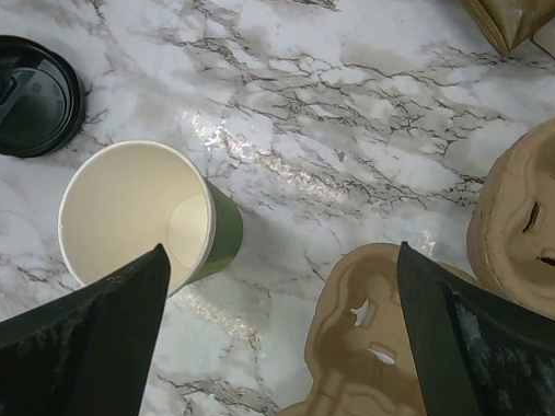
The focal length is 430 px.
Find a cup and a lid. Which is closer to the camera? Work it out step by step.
Cup: at (142, 218), depth ≈ 29.8 cm
Lid: at (14, 96), depth ≈ 34.4 cm
Comparison: 29.8 < 34.4
Closer to the camera: cup
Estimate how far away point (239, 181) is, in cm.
33.4
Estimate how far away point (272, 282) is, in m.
0.32
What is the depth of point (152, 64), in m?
0.36
